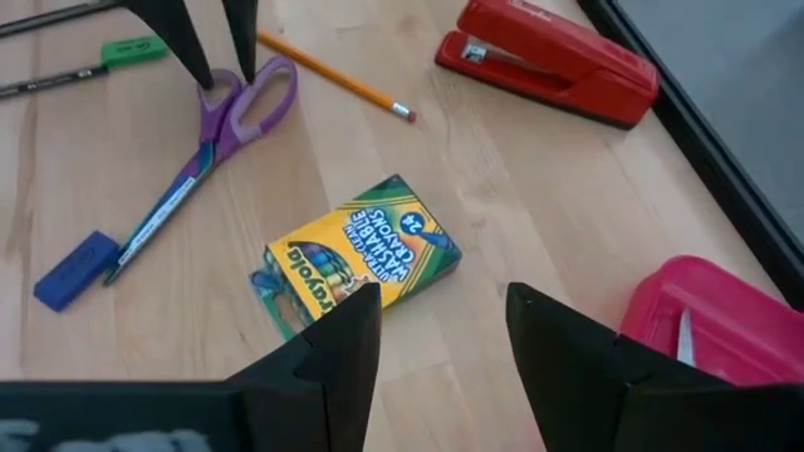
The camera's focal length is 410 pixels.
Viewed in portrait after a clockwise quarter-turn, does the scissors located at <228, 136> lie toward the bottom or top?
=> top
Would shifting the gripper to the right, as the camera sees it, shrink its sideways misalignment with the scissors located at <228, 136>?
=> no
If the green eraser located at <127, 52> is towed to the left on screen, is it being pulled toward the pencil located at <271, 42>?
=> no
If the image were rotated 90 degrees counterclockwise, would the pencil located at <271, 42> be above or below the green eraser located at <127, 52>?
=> above
